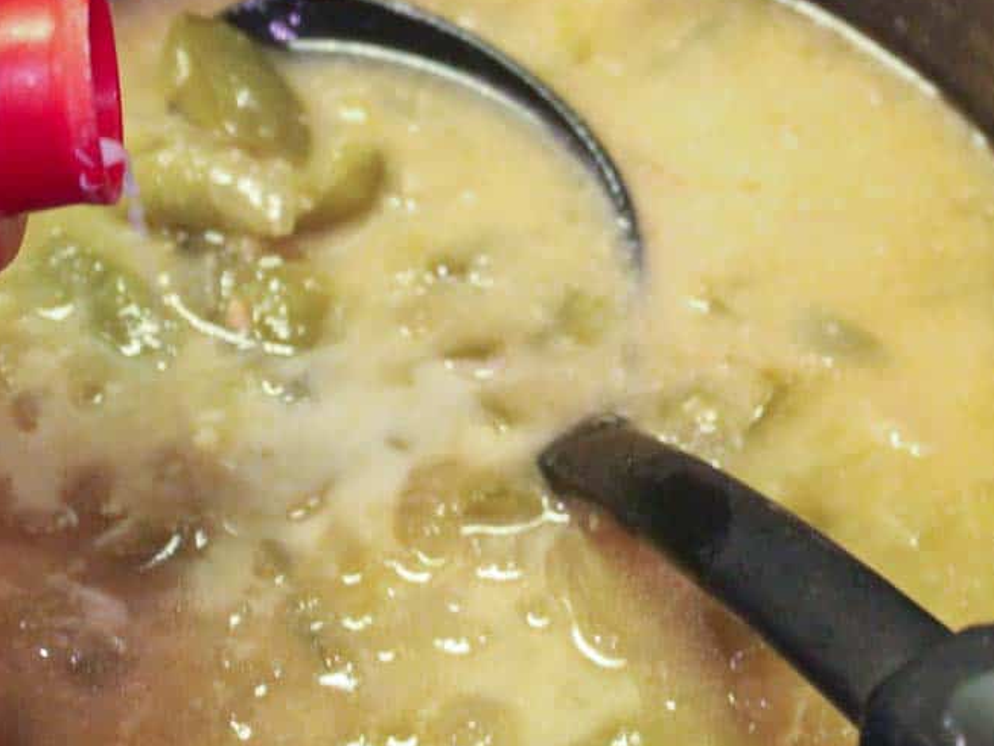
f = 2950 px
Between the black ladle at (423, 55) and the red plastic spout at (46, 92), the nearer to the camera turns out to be the red plastic spout.
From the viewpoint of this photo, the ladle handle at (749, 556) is 16.5 inches away.
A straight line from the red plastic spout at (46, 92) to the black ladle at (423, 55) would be 7.1 inches long.
